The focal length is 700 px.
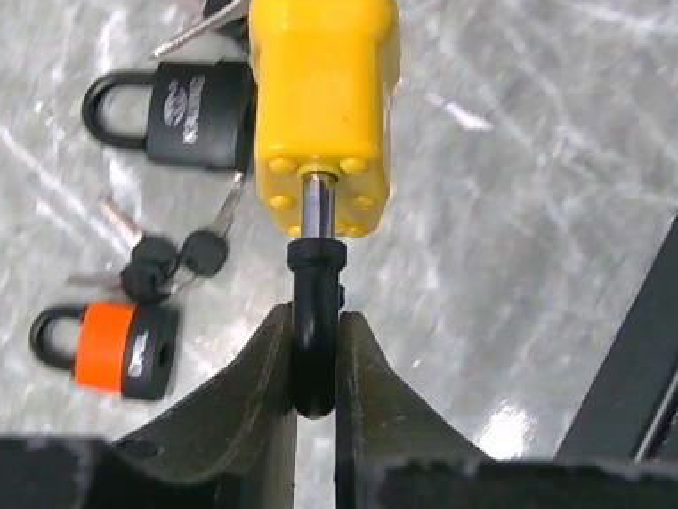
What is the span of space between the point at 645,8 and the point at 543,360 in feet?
0.628

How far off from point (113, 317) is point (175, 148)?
8.7 centimetres

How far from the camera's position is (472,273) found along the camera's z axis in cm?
35.1

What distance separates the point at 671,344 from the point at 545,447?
0.083 metres

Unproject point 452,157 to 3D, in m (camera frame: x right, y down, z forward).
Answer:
(0.059, -0.050, 0.357)

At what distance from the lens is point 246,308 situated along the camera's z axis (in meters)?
0.356

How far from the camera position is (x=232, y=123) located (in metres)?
0.336

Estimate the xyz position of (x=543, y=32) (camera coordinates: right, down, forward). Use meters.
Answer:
(0.107, -0.116, 0.360)

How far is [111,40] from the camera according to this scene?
374 mm

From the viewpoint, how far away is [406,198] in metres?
0.356

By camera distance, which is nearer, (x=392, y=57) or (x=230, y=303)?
(x=392, y=57)

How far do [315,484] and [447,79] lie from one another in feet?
0.711

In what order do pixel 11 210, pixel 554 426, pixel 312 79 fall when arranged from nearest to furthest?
pixel 312 79
pixel 554 426
pixel 11 210

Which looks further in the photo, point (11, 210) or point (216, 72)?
point (11, 210)

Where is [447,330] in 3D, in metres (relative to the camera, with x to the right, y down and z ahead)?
(0.054, 0.038, 0.349)

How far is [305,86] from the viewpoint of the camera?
0.400 feet

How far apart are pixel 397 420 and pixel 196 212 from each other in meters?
0.290

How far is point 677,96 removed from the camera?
352 millimetres

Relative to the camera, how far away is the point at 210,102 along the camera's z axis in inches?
13.32

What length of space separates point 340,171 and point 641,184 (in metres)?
0.273

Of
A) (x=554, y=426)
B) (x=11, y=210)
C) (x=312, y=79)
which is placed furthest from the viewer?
(x=11, y=210)

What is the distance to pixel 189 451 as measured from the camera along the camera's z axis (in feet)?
0.247

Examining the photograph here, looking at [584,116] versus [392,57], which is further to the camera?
[584,116]
